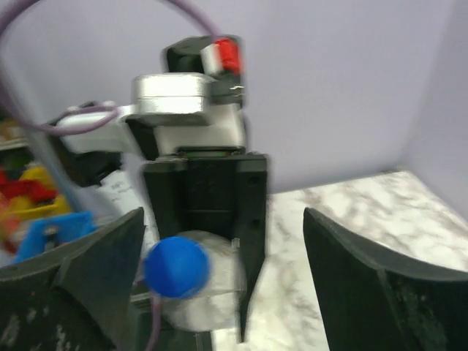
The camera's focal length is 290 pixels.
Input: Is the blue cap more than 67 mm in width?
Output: No
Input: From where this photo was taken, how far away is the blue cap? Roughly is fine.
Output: Around 137 mm
